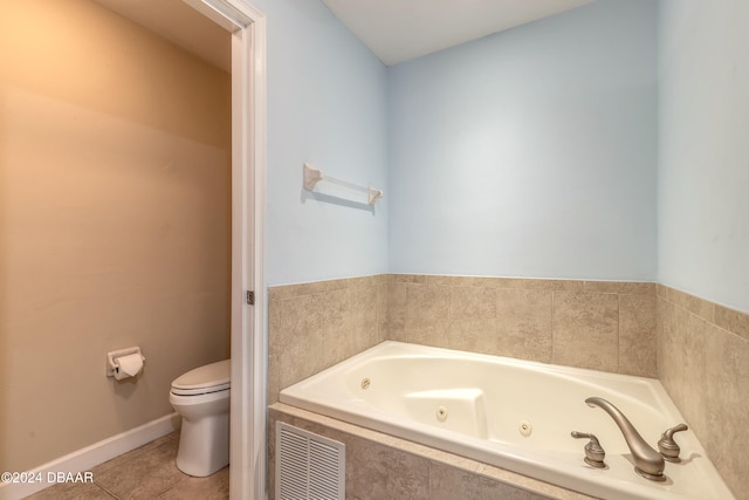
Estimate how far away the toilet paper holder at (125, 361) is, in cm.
176.8
